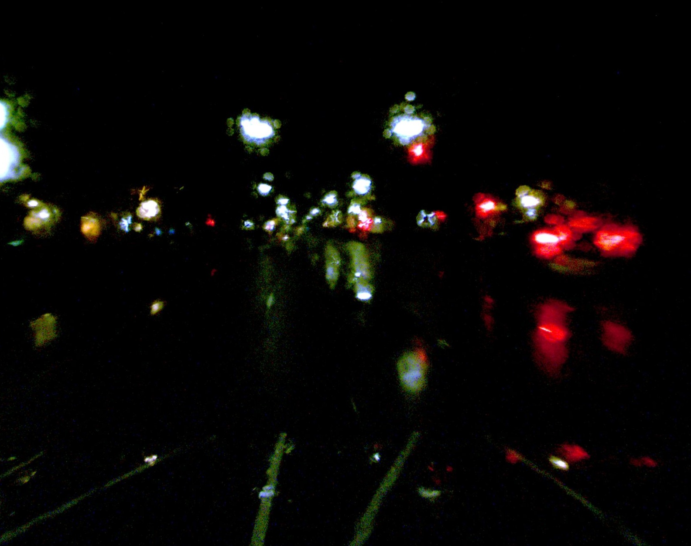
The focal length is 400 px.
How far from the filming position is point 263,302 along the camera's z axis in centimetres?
937

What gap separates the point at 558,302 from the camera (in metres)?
10.4

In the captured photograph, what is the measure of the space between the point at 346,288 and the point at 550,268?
5066mm

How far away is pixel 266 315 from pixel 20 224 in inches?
582

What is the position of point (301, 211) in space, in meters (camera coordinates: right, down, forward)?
(-4.31, -5.67, 36.12)

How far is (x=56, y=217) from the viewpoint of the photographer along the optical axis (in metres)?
17.8

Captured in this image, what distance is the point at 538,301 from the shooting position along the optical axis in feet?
32.7

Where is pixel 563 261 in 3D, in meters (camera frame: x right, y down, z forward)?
(5.18, -0.32, 10.68)

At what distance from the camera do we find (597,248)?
10572mm

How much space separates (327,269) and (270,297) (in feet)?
20.5

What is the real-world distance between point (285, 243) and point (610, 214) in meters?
23.4

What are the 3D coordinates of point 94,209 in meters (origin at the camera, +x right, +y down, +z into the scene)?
(-14.60, -3.57, 20.79)

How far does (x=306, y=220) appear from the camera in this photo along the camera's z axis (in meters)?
36.3

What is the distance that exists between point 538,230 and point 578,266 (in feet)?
4.18

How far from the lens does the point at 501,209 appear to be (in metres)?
68.7

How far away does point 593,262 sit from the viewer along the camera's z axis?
10.6 metres

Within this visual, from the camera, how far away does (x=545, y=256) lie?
10909 mm

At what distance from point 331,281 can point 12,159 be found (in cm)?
967
